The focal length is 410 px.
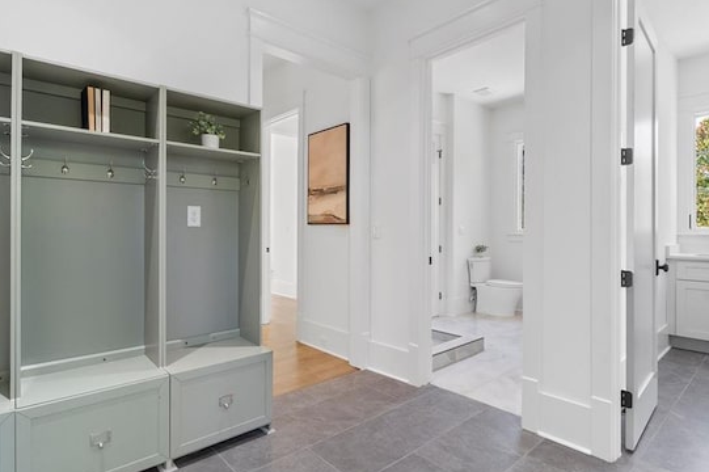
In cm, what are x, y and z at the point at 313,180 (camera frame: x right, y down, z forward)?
(-40, -55, 401)

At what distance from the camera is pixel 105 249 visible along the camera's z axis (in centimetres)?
218

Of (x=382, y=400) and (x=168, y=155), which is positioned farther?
(x=382, y=400)

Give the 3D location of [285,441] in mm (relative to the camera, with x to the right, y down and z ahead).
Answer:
(-387, 1141, 2317)

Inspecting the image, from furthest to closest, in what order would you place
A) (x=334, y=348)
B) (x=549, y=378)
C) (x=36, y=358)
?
(x=334, y=348), (x=549, y=378), (x=36, y=358)

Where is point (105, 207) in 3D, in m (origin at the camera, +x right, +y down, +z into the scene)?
(-1.33, -0.15, 2.18)

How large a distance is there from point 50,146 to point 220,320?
1.33m

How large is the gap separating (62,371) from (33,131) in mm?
1158

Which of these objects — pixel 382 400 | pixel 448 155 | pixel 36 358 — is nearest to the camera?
pixel 36 358

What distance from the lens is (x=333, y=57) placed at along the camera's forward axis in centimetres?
320

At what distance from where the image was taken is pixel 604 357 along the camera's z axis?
213cm

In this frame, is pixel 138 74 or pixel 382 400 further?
pixel 382 400

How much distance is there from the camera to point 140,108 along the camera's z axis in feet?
7.42

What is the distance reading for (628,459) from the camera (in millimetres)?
2122

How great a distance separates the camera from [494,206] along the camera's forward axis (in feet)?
20.0

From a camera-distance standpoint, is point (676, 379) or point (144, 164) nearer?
point (144, 164)

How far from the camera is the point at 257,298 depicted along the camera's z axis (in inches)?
97.3

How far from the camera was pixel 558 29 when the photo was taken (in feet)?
7.41

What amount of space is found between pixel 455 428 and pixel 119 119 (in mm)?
2602

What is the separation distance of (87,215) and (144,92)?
0.71 metres

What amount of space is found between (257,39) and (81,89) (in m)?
1.16

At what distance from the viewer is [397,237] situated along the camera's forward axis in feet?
10.7

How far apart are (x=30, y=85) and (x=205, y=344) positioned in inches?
63.9
